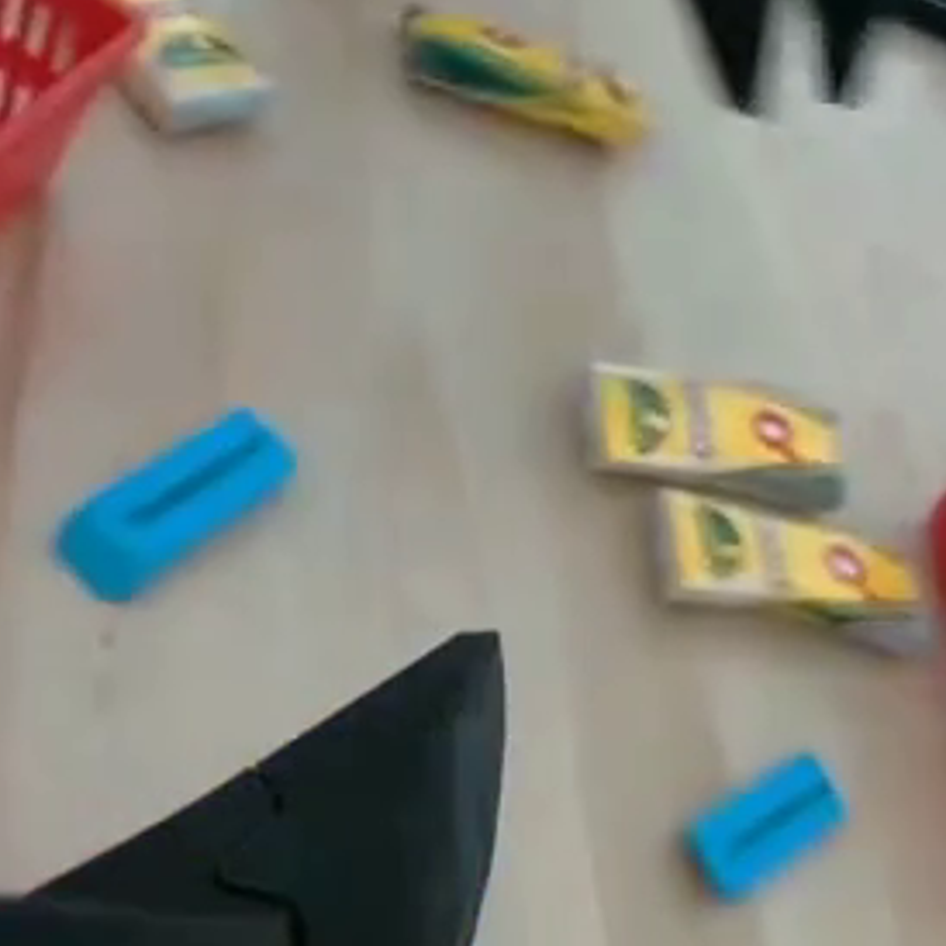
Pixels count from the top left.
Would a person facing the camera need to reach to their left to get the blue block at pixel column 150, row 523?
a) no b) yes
a)
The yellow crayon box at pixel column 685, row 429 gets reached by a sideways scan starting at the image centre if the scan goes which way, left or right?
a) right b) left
a)
